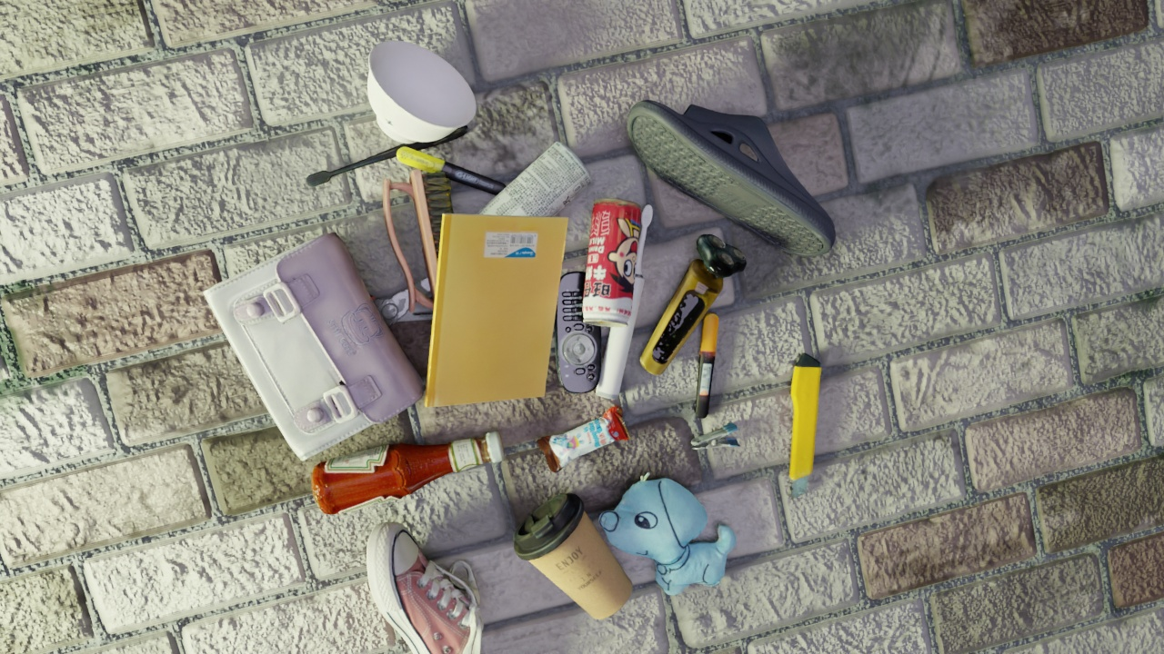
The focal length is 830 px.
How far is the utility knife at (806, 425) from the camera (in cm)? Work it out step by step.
Opposite edges: (807, 354), (795, 497)
Physical span across the view ≈ 16.9 cm
Apparent span = √((807 - 795)² + (497 - 354)²) = 144 px
Distance from the camera = focal length · physical span / apparent span = 830 · 16.9 / 144 = 97.4 cm
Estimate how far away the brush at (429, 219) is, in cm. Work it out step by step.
Opposite edges: (414, 169), (425, 313)
Physical span across the view ≈ 15.2 cm
Apparent span = √((425 - 414)² + (313 - 169)²) = 144 px
Distance from the camera = focal length · physical span / apparent span = 830 · 15.2 / 144 = 87.6 cm
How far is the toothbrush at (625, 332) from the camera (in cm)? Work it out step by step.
Opposite edges: (652, 206), (605, 399)
Physical span across the view ≈ 22.3 cm
Apparent span = √((652 - 605)² + (399 - 206)²) = 199 px
Distance from the camera = focal length · physical span / apparent span = 830 · 22.3 / 199 = 93.0 cm
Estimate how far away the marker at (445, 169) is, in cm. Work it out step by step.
Opposite edges: (396, 152), (504, 188)
Physical span across the view ≈ 12.3 cm
Apparent span = √((504 - 396)² + (188 - 152)²) = 114 px
Distance from the camera = focal length · physical span / apparent span = 830 · 12.3 / 114 = 89.6 cm
